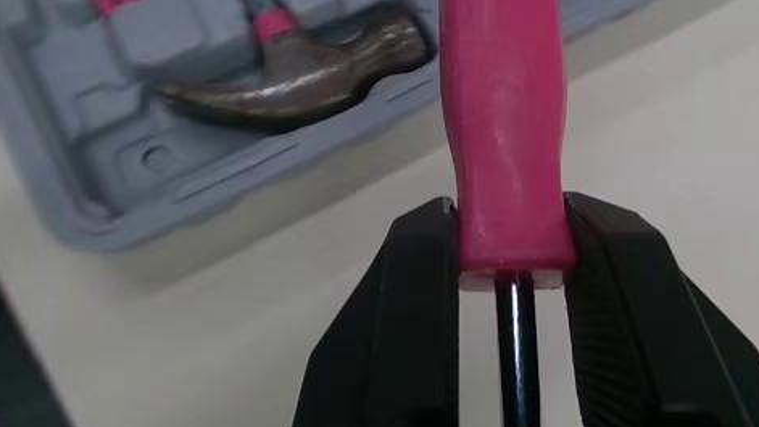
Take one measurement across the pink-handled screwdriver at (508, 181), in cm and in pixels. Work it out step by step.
Actual size ≈ 1.5 cm
Edge pixels: (458, 184), (559, 178)
Apparent size = √((559 − 458)² + (184 − 178)²) = 101 px
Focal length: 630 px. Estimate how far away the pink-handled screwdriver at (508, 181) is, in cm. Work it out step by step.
Depth = focal length × actual size / apparent size = 630 × 1.5 / 101 = 9.4 cm
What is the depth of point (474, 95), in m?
0.09
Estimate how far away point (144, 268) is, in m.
0.16
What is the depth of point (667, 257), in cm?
7.6
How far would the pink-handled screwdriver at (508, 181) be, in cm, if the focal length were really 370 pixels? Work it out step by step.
Depth = focal length × actual size / apparent size = 370 × 1.5 / 101 = 5.5 cm
